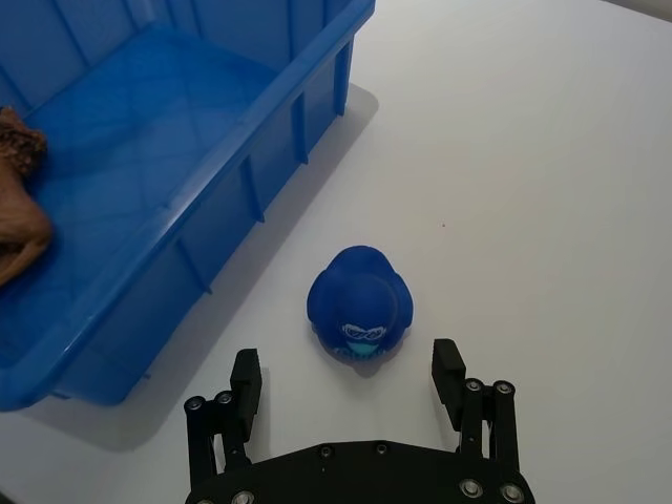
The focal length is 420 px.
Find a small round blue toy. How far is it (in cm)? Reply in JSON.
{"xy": [360, 305], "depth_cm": 16.3}
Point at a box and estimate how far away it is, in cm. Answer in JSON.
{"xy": [263, 137], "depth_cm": 17.5}
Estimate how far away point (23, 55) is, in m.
0.232
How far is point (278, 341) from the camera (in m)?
0.196
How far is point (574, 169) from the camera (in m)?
0.261
